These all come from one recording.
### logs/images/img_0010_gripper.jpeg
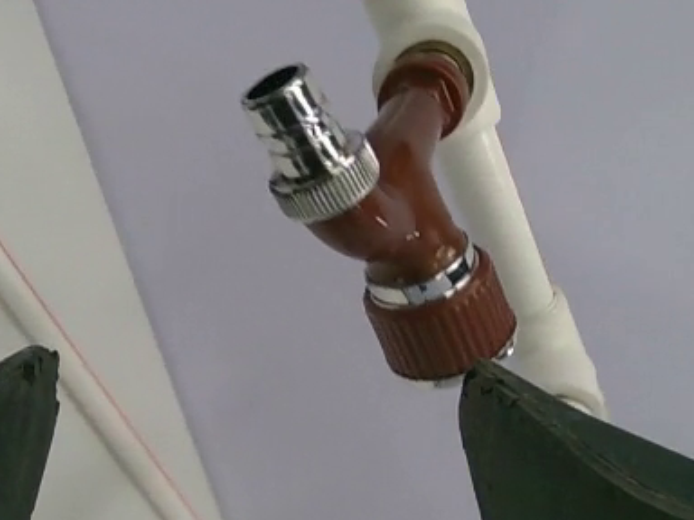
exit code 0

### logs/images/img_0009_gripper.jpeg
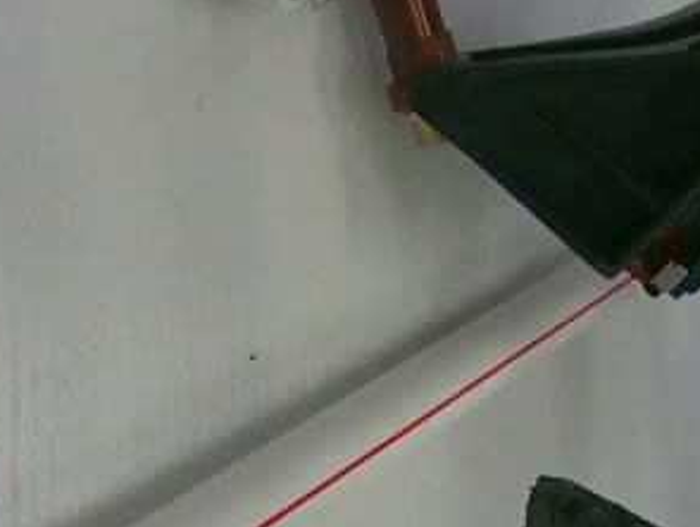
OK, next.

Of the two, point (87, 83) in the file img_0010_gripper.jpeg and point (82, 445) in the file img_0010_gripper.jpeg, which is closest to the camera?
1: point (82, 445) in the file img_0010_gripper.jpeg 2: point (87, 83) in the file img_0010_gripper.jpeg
1

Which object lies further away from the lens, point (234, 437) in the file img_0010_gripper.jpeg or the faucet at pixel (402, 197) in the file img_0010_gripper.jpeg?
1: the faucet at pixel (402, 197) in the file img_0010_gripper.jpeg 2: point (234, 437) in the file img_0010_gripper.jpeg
2

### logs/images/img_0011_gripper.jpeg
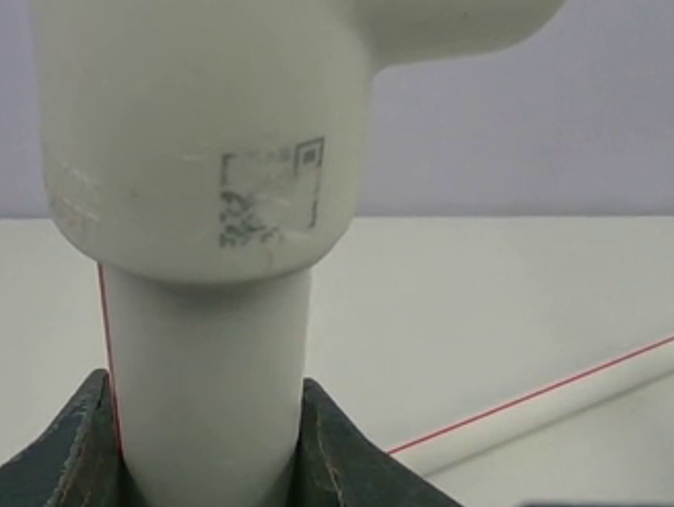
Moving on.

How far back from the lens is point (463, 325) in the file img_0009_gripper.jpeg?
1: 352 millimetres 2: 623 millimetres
1

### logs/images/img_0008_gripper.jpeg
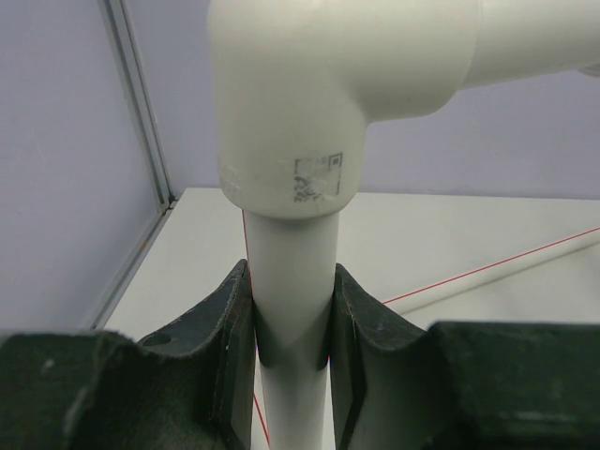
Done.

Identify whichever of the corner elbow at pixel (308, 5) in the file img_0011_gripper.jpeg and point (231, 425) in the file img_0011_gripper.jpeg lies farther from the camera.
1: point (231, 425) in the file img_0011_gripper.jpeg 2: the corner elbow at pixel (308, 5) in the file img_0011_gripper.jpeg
1

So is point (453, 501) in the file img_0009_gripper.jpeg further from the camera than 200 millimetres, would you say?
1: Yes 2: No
1

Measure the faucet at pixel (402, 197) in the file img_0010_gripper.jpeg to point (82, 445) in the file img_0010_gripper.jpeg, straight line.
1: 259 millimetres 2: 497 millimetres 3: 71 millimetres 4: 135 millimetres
2

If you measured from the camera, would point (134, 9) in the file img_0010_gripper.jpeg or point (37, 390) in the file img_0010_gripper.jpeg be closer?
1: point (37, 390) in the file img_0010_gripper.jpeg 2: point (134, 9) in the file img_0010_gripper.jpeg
1

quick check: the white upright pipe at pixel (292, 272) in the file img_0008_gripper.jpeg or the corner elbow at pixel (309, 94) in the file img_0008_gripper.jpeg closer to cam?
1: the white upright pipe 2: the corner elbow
2

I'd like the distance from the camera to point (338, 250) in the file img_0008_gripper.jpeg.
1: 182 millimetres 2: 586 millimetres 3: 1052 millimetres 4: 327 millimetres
2

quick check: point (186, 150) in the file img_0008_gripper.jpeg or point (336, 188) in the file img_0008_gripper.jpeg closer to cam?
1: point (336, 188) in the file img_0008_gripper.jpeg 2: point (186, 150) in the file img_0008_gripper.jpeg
1

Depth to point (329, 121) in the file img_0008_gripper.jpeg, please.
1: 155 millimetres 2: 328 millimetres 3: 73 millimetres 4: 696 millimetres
3

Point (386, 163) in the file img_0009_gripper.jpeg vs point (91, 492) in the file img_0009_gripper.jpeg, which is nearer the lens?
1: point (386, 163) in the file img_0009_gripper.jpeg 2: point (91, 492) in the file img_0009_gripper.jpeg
2

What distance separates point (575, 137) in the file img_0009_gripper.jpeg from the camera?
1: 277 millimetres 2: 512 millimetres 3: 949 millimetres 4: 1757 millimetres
1

